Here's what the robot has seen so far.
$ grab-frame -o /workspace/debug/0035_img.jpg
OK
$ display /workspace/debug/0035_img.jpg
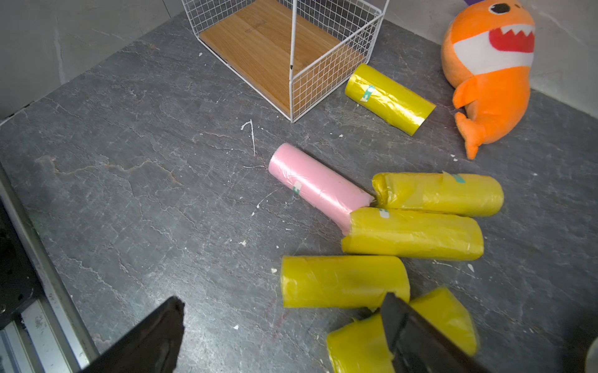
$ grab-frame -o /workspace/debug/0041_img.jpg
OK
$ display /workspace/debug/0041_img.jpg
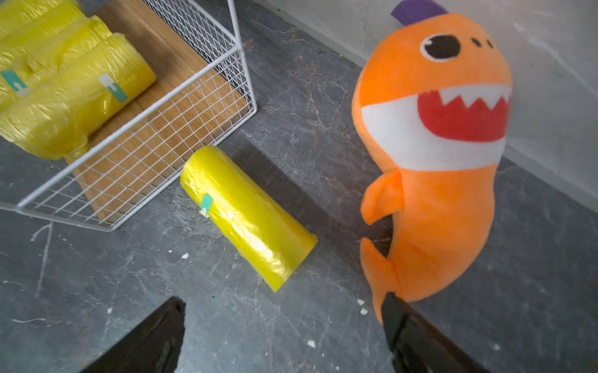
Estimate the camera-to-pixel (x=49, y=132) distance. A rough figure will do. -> roughly 8 inches
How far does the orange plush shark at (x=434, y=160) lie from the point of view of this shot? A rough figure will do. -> roughly 6 inches
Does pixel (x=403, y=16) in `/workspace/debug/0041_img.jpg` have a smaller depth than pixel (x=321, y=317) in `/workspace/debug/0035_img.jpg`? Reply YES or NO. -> YES
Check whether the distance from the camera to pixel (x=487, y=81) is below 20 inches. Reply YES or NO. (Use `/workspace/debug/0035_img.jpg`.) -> YES
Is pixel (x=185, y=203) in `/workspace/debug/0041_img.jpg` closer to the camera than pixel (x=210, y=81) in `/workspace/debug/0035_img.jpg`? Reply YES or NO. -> YES
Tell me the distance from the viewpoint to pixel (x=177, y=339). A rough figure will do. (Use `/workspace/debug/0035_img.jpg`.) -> roughly 3 inches
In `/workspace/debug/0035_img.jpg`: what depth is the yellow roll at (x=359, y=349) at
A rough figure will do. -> roughly 8 inches
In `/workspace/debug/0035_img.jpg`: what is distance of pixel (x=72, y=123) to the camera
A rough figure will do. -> roughly 14 inches
